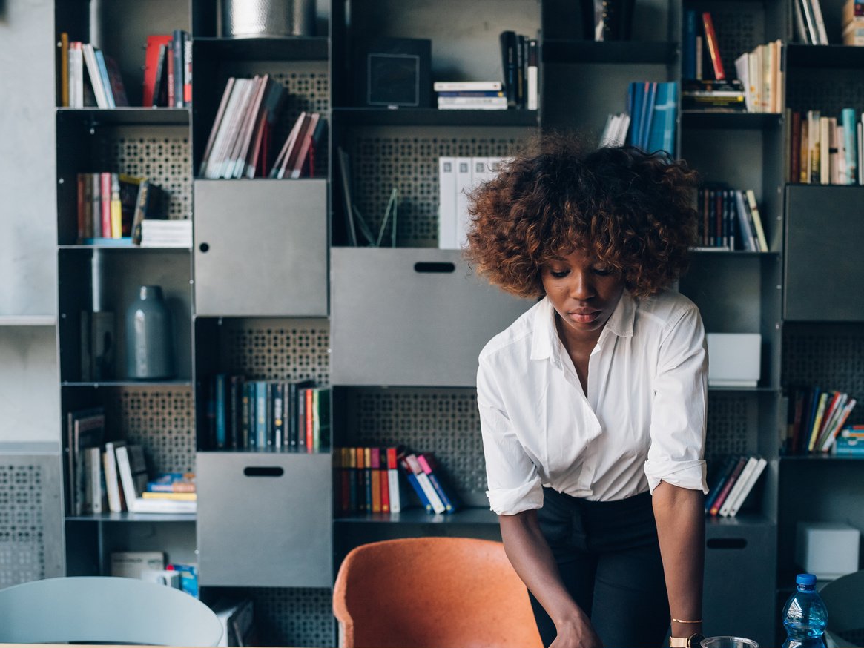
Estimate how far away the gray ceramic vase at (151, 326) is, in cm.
299.2
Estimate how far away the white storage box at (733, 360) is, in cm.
294.3
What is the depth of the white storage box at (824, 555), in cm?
304.7
